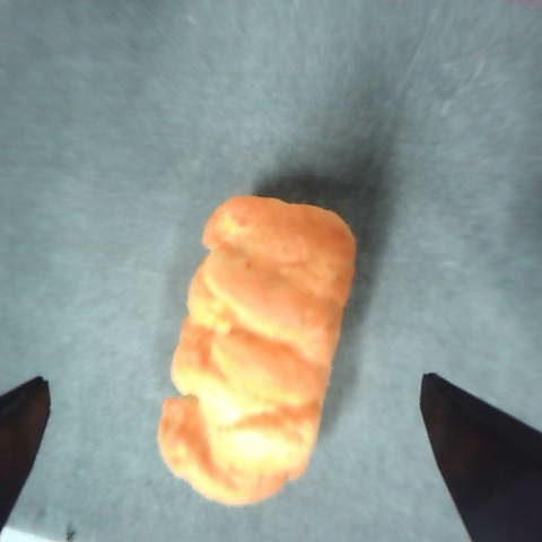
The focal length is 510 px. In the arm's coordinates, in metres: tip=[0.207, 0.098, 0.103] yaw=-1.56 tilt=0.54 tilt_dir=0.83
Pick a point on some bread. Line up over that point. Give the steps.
Bread: at (259, 347)
Going straight down, the gripper lands at: (285, 364)
Offset right in the picture ≈ -0.008 m
Offset up in the picture ≈ 0.004 m
Picture right, in the arm's axes = (cos(yaw), sin(yaw)) = (cos(-1.56), sin(-1.56)) = (0.011, -1.000)
Picture up, in the arm's axes = (-sin(yaw), cos(yaw)) = (1.000, 0.011)
Move = offset right × picture right + offset up × picture up = -0.008 × (0.011, -1.000) + 0.004 × (1.000, 0.011) = (0.004, 0.008) m
Goal = tip + move = (0.207, 0.098) + (0.004, 0.008) = (0.211, 0.106) m
Distance to move = √(0.004² + 0.008²) = 0.009 m
Already lined up (within 0.02 m)? 0.009 < 0.02, so yes
